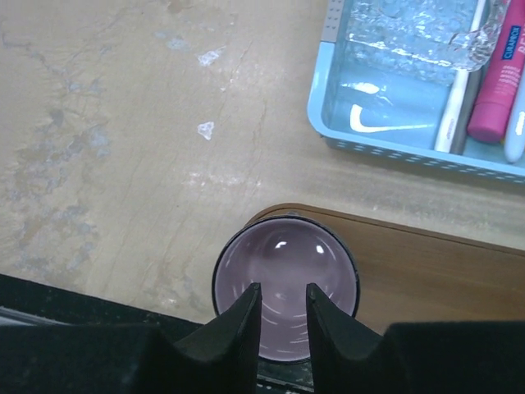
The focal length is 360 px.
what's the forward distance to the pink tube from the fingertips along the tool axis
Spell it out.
seventeen centimetres
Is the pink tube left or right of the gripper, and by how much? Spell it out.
sixteen centimetres to the right
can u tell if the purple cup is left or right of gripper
left
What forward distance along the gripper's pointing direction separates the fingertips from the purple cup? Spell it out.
seven centimetres
